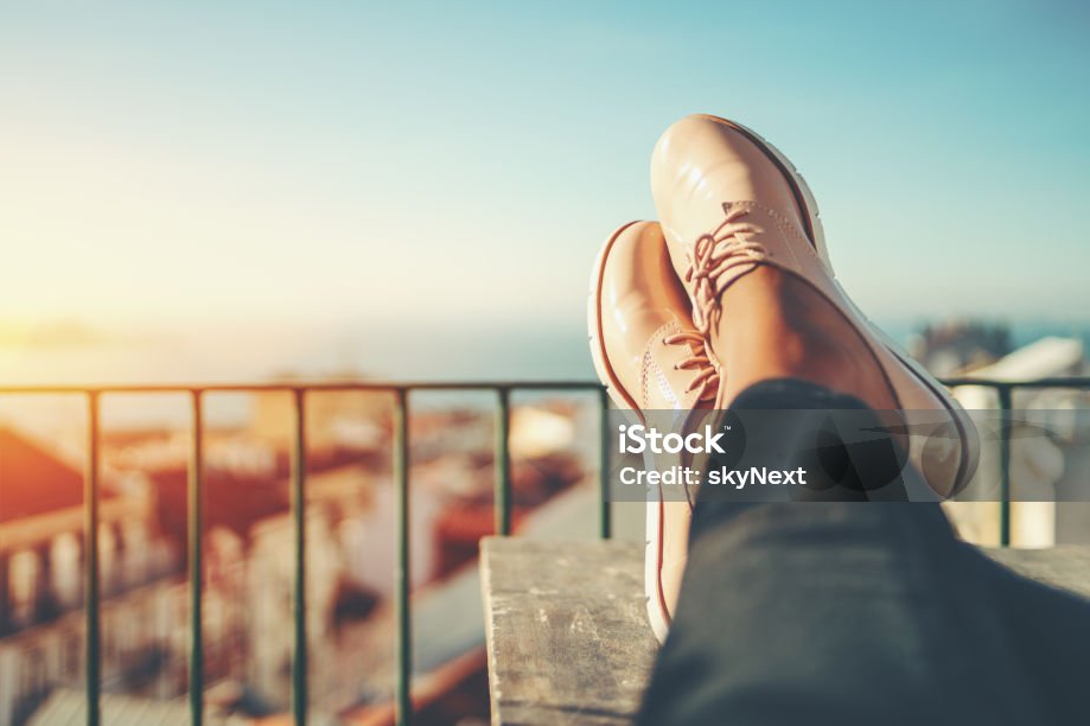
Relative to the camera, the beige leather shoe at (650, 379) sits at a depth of 21.4 inches.
